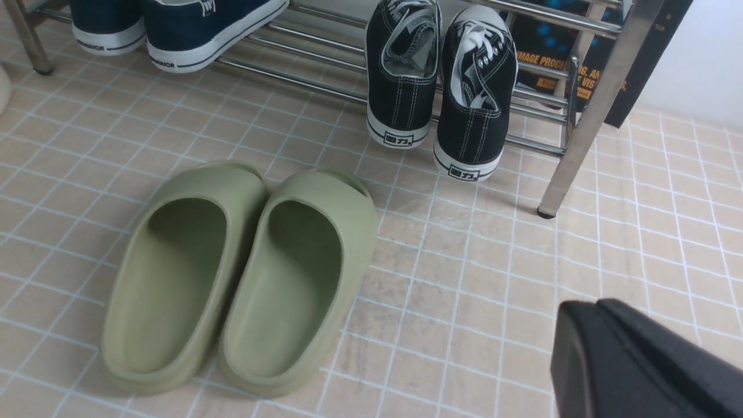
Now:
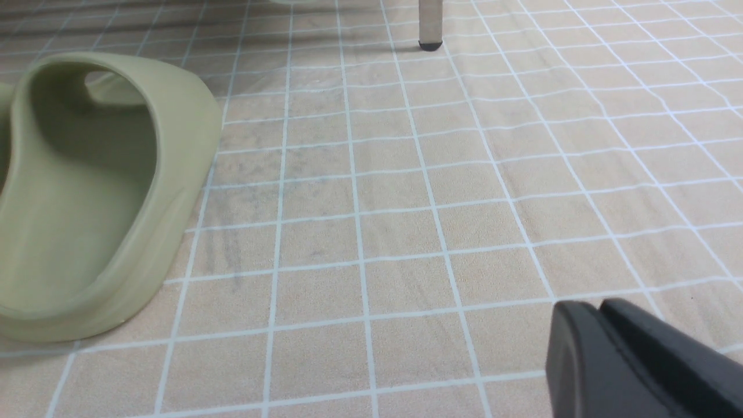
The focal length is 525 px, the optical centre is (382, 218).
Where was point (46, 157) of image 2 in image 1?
[268, 250]
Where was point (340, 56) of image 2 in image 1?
[474, 196]
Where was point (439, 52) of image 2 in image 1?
[550, 222]
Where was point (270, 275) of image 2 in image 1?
[380, 390]
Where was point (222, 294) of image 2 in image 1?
[349, 392]
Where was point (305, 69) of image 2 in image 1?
[446, 202]
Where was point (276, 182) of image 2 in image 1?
[400, 309]
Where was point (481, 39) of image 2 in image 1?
[587, 221]
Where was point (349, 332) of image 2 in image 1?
out of view
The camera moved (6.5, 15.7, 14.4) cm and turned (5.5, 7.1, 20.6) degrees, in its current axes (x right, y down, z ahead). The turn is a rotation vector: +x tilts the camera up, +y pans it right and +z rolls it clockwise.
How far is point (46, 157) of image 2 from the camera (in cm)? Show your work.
Same point in image 1: (268, 250)
Lens distortion: small
Corrected for the turn = (268, 250) rotated by (-5.5, -7.1, -20.6) degrees = (226, 354)
Shift in y = 354 - 157 = 197 px
Pixels from centre = 354 - 218 = 136 px
Depth = (focal length · move down - pixels from centre · move ahead) / shift = (525 · 15.7 - 136 · 14.4) / 197 = (8242.5 - 1958.4) / 197 = 6284.1 / 197 = 31.9 cm
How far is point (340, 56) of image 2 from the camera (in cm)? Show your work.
Same point in image 1: (474, 196)
Lens distortion: small
Corrected for the turn = (474, 196) rotated by (-5.5, -7.1, -20.6) degrees = (405, 226)
Shift in y = 226 - 56 = 170 px
Pixels from centre = 226 - 218 = 8 px
Depth = (focal length · move down - pixels from centre · move ahead) / shift = (525 · 15.7 - 8 · 14.4) / 170 = (8242.5 - 115.2) / 170 = 8127.3 / 170 = 47.8 cm
